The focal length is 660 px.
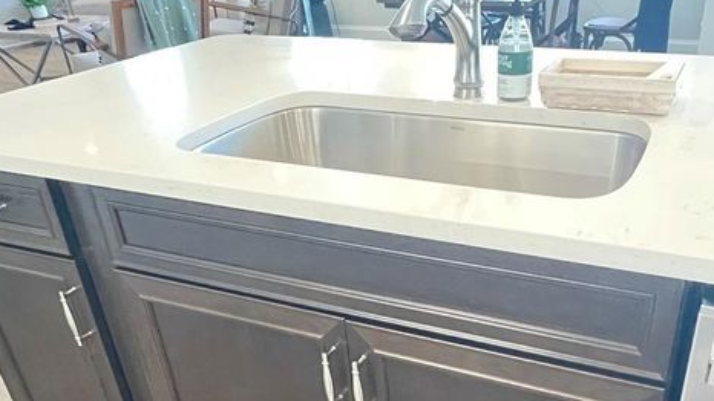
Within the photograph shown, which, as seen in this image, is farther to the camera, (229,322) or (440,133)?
(440,133)

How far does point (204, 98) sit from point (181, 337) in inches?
19.5

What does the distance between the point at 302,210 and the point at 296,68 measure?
2.70ft

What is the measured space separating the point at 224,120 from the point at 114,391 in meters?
0.60

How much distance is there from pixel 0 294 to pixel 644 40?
3517 mm

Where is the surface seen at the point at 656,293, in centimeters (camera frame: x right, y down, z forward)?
(36, 11, 73)

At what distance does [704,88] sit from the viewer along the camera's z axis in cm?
126

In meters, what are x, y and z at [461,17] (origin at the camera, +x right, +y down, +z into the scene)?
(0.22, -0.36, 1.37)

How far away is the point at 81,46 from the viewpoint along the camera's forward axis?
222 inches

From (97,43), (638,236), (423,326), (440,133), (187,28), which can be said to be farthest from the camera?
(97,43)

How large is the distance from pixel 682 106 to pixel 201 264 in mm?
884

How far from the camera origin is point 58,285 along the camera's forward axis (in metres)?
1.30

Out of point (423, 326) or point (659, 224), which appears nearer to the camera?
point (659, 224)

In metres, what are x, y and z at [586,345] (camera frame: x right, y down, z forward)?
(0.30, 0.19, 0.81)

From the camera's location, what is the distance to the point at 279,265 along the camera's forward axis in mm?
1023

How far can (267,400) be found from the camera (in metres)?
1.16

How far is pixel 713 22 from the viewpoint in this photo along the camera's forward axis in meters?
2.95

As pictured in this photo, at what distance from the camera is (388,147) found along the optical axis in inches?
56.6

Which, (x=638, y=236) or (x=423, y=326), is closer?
(x=638, y=236)

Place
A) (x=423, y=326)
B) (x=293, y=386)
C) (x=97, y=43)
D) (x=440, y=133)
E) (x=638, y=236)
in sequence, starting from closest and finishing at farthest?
(x=638, y=236) → (x=423, y=326) → (x=293, y=386) → (x=440, y=133) → (x=97, y=43)

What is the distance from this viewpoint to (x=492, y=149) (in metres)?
1.31

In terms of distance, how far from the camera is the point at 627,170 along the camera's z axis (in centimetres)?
115

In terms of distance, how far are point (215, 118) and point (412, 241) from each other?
56 cm
